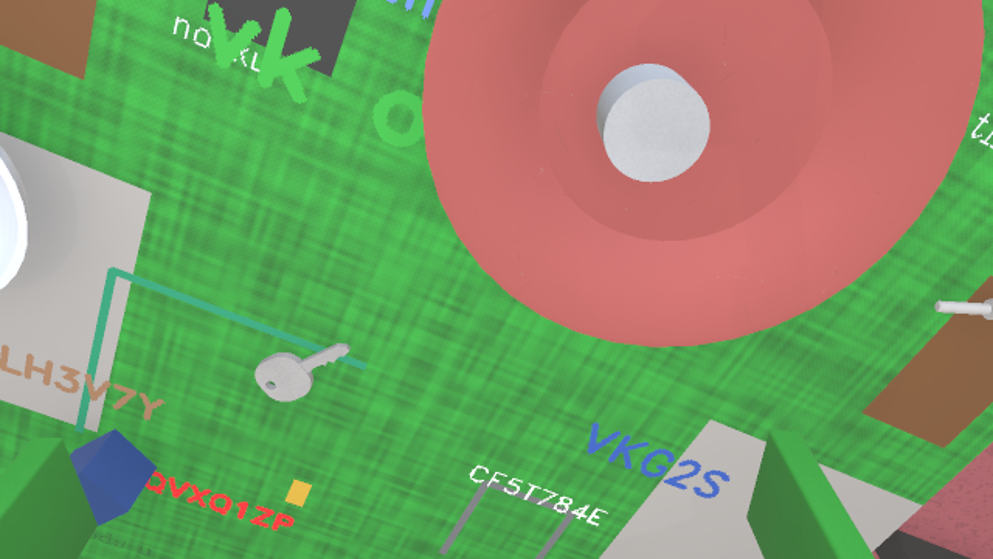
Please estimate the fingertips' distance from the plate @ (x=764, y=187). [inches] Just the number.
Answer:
6.1
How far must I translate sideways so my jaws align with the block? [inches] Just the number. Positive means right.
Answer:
-5.4
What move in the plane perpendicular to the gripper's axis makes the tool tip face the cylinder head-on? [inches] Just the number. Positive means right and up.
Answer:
[2.2, 1.1]
